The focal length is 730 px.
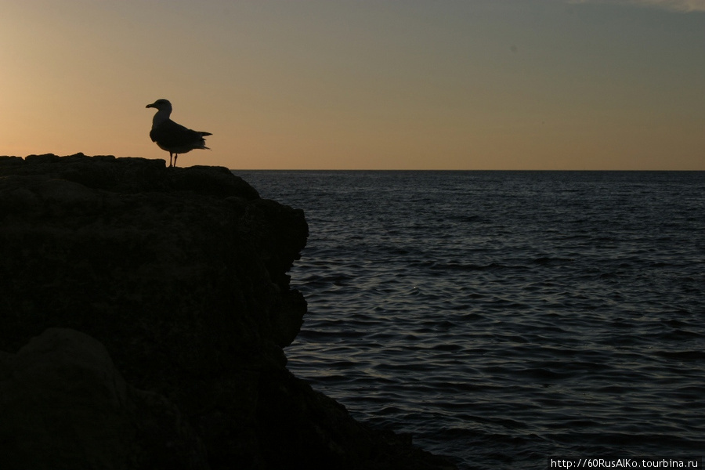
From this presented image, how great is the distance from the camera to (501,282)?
759 inches

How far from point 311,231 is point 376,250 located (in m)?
7.93

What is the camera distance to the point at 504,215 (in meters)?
46.1

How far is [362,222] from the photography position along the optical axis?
38.8 meters

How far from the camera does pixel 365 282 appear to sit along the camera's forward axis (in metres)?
18.9

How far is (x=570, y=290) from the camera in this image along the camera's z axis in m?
18.0

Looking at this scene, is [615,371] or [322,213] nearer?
[615,371]

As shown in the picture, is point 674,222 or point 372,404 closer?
point 372,404

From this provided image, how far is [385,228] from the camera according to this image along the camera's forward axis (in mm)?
35562

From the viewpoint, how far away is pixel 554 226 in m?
37.8

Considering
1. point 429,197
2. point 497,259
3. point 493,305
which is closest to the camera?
point 493,305

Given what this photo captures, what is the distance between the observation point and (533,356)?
11.5 m

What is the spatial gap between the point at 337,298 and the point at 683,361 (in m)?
7.46

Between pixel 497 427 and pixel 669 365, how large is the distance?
13.8ft

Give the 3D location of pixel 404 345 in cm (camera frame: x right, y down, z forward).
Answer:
(86, 183, 1198)

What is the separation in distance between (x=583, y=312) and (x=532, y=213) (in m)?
35.1

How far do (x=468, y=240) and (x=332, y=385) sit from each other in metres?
21.5

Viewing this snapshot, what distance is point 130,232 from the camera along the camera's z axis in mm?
5102

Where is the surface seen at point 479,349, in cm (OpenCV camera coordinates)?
(207, 187, 1184)

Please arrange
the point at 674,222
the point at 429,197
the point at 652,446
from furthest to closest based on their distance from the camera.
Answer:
the point at 429,197 > the point at 674,222 > the point at 652,446

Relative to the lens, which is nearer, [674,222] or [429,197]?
[674,222]

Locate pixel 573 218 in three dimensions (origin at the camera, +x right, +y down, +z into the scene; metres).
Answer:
(13.19, -0.96, 43.50)

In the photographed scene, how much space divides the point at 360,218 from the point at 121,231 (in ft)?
121
